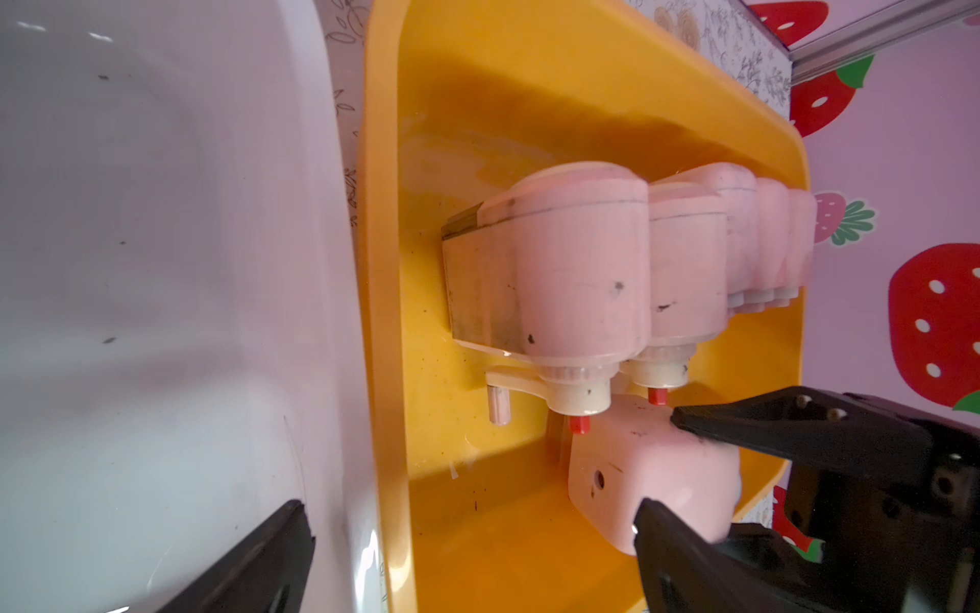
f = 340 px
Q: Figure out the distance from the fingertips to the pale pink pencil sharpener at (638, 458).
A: 10.5cm
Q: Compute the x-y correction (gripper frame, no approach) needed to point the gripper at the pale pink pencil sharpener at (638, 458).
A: 7.8cm right and 4.3cm down
